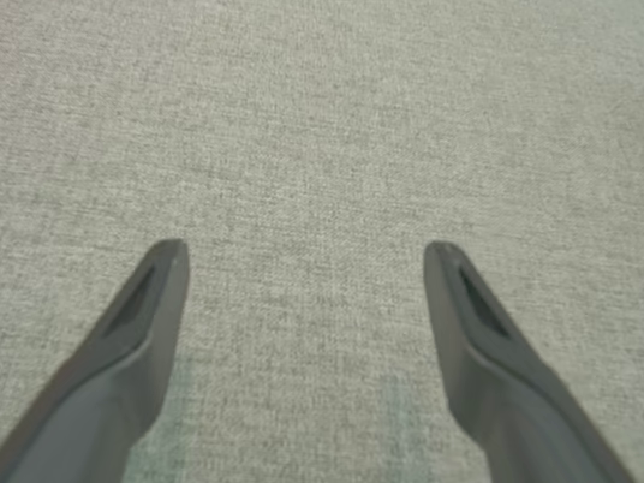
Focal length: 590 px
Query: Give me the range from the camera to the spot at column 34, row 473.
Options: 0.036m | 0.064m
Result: 0.064m
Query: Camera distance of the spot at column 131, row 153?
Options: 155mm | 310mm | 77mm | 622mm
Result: 155mm
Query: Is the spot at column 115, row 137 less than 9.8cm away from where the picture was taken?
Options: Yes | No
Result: No
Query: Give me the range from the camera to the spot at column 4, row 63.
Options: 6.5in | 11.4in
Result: 6.5in
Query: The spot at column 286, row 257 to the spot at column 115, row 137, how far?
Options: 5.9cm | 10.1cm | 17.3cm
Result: 5.9cm
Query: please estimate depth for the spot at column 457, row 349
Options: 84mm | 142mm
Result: 84mm
